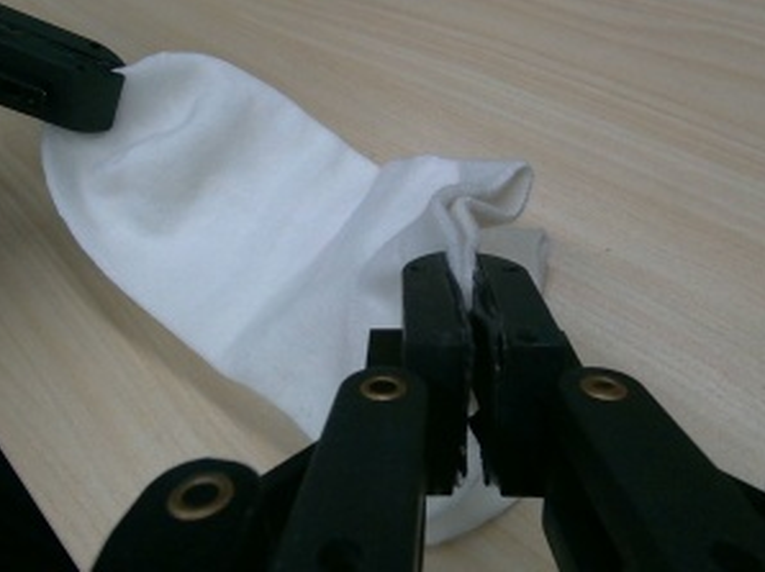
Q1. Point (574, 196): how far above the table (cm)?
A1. About 0.0 centimetres.

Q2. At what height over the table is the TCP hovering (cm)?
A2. About 5.2 centimetres.

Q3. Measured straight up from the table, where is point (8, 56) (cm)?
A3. About 6.8 centimetres.

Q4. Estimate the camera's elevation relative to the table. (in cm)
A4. About 15.1 centimetres.

